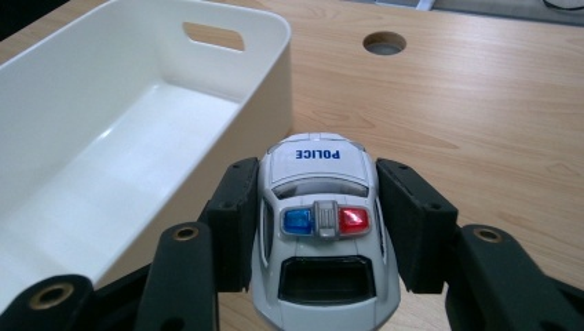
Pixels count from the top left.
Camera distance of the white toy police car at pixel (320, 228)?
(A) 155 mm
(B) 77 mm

B

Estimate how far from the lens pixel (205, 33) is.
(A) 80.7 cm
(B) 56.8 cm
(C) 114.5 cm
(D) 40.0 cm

D

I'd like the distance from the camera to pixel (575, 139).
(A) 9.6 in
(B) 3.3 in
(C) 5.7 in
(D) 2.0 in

A

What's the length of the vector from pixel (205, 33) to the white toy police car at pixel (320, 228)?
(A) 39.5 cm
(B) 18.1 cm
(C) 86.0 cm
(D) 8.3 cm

A

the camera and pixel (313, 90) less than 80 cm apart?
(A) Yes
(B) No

A

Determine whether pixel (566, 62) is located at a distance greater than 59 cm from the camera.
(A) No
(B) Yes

A

